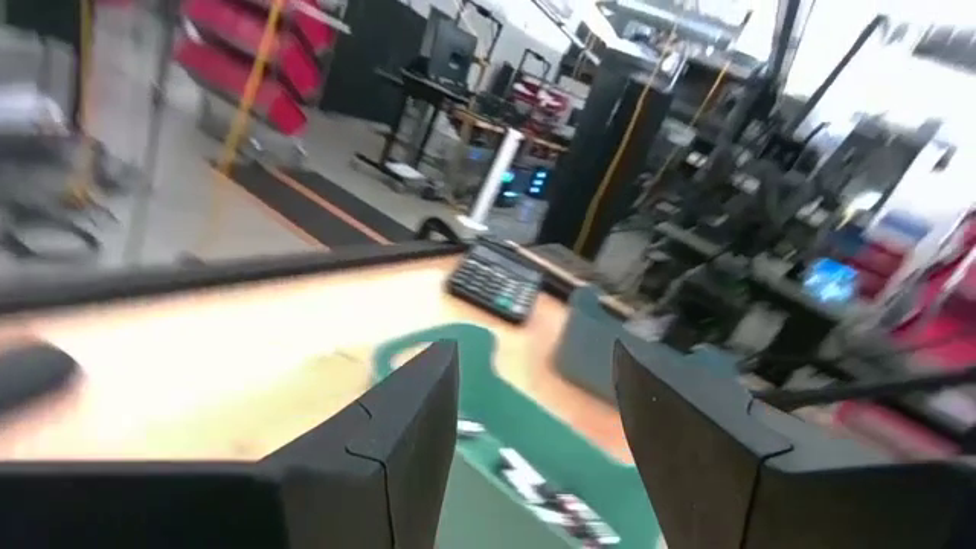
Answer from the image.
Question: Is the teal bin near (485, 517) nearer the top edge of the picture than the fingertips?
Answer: nope

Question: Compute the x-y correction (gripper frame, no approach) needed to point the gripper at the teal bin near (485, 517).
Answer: 1.4 cm left, 14.3 cm down

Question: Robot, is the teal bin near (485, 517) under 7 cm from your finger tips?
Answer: nope

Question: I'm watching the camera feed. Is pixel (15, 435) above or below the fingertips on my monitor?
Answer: below

